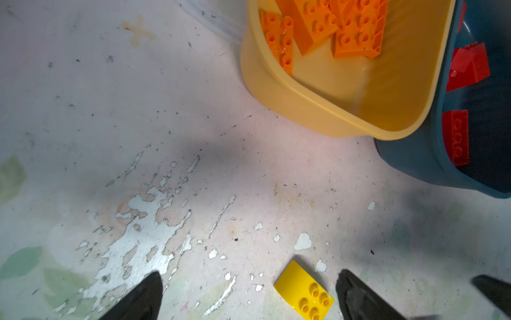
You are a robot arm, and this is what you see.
Suppose the arm on whichever side of the frame is closer handles the orange brick at (x=361, y=16). Is that the right-side arm?
yes
With sorted(objs, key=lambda o: -o.x), would the yellow tub at (x=357, y=96) appear before or after a detection at the image's centre column?
before
